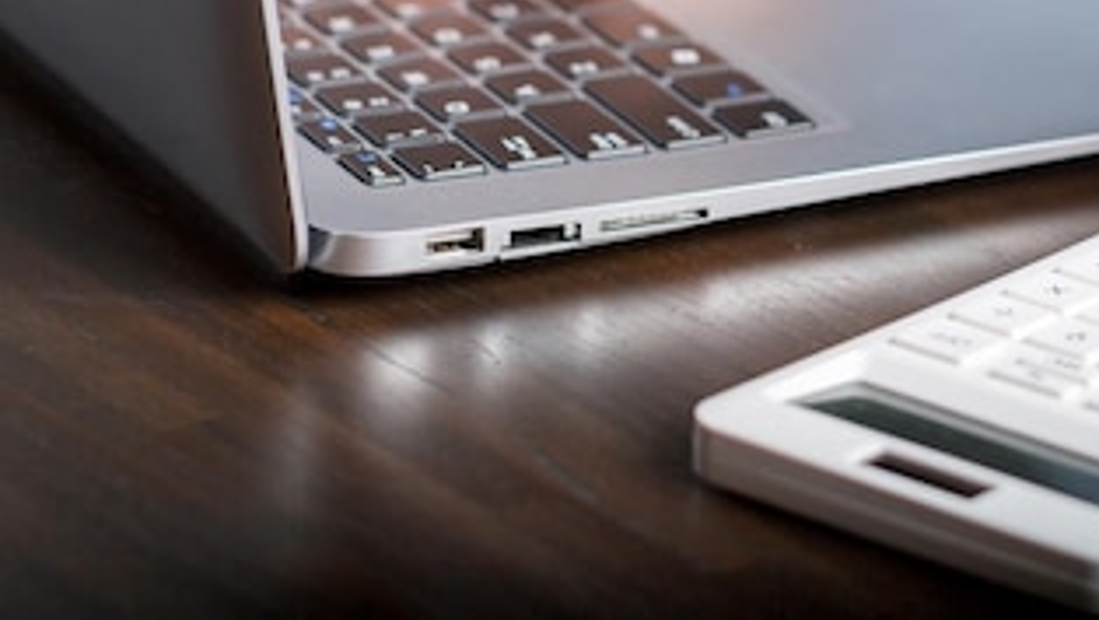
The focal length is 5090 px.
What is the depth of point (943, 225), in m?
1.06
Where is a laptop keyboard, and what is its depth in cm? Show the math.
Location: (491, 54)
Endpoints: (281, 5), (806, 124)
Span in pixels = √((806 − 281)² + (124 − 5)²) = 538 px
Physical span ≈ 11.5 cm
Distance = focal length × physical span / span in pixels = 5090 × 11.5 / 538 = 108.8 cm
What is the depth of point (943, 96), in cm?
110.0
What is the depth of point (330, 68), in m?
1.08
